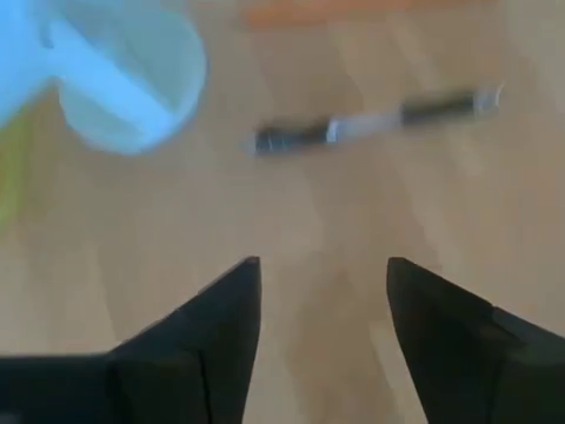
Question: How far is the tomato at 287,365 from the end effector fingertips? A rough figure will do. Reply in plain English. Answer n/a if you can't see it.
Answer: n/a

